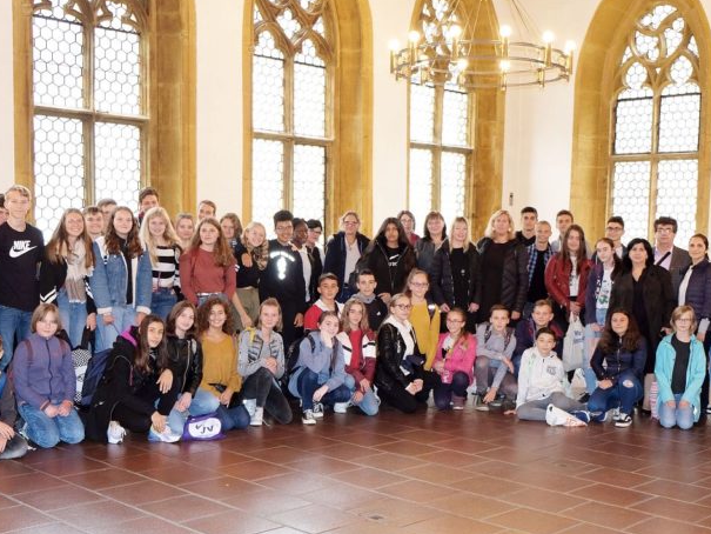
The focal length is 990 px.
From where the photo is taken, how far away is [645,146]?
11.5 m

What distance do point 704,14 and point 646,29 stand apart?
0.83 m

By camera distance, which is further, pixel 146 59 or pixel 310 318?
pixel 146 59

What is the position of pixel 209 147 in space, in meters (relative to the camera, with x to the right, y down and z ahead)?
(-1.35, -1.10, 9.21)

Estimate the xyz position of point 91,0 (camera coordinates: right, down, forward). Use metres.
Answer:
(-2.31, -2.32, 8.72)

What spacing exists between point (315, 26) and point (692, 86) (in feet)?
13.9

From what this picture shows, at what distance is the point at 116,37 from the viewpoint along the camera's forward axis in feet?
29.4

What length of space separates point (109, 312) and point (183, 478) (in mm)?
1734

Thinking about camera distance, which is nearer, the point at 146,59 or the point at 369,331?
the point at 369,331

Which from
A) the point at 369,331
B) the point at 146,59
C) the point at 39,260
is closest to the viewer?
the point at 39,260

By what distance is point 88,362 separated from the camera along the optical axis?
21.1ft

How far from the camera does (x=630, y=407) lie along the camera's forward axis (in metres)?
7.03

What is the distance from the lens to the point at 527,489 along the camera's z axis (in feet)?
16.5

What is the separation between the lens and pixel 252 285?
7.45 metres

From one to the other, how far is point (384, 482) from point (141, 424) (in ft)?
5.56

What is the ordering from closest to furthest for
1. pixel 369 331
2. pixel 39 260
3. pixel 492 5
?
pixel 39 260 → pixel 369 331 → pixel 492 5

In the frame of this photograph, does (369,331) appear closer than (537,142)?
Yes

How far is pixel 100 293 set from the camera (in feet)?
21.1

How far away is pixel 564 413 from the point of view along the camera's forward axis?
22.4 feet

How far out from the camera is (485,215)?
1214 cm

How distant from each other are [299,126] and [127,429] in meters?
5.01

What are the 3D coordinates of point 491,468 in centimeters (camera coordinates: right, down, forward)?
(76, 113, 550)

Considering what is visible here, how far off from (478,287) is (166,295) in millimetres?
2584
